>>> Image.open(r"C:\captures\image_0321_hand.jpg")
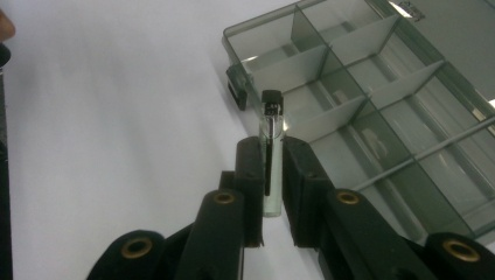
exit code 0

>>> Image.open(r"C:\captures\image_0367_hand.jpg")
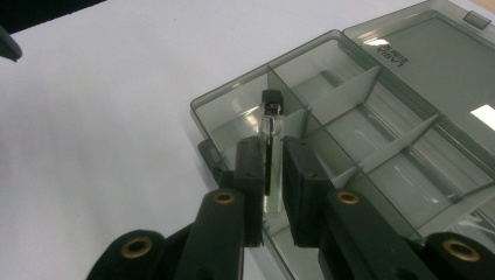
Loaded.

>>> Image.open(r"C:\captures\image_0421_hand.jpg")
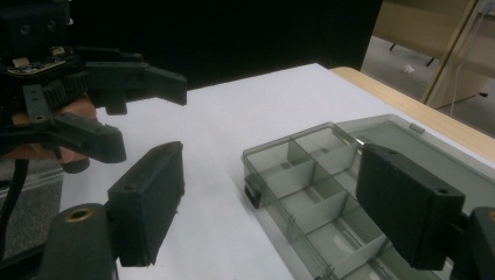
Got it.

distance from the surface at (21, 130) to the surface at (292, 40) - 103.4 cm
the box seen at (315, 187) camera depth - 28.7 cm
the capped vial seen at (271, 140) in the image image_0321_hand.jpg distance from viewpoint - 8.6 cm
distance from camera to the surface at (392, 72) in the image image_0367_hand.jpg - 21.8 cm
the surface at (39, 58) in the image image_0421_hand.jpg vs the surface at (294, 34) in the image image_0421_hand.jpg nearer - The surface at (39, 58) in the image image_0421_hand.jpg
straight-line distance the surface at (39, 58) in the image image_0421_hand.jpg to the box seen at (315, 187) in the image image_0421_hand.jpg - 27.8 cm
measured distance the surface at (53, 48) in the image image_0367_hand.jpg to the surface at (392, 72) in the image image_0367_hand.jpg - 35.6 cm
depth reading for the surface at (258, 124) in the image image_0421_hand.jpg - 40.1 cm
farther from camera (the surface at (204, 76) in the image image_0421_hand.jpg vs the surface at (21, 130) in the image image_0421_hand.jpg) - The surface at (204, 76) in the image image_0421_hand.jpg
